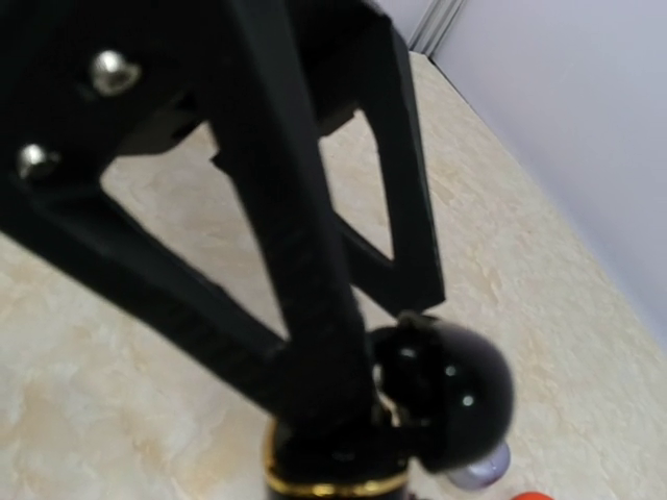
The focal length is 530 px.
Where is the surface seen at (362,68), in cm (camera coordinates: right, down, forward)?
(0.9, -4.9, 13.8)

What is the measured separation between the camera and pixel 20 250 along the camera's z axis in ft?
0.927

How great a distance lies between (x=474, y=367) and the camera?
7.5 centimetres

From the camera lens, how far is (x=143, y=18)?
0.206 feet

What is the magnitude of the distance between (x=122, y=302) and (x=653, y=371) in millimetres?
546

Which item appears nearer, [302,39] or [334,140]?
[302,39]

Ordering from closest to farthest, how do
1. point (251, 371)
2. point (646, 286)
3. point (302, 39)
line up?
point (251, 371) < point (302, 39) < point (646, 286)

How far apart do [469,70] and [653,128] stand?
32.0cm

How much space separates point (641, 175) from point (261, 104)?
2.076ft

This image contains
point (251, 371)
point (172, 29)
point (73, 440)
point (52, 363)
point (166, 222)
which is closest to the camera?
point (172, 29)

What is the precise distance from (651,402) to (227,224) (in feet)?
1.348

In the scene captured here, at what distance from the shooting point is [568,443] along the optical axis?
0.361m

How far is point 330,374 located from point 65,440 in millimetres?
205

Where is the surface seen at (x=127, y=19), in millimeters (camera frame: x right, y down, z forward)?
(-26, -30, 63)

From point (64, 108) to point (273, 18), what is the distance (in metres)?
0.034

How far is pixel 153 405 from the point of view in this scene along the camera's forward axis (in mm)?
258

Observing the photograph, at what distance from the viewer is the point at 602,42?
60.0cm

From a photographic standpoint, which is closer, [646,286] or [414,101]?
[414,101]

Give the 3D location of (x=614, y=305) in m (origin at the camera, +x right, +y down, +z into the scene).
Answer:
(0.307, 0.060, 0.529)

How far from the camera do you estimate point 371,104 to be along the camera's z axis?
139 mm

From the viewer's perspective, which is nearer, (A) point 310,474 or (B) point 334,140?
(A) point 310,474

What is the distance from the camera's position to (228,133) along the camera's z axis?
0.222 feet

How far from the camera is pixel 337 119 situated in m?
0.147
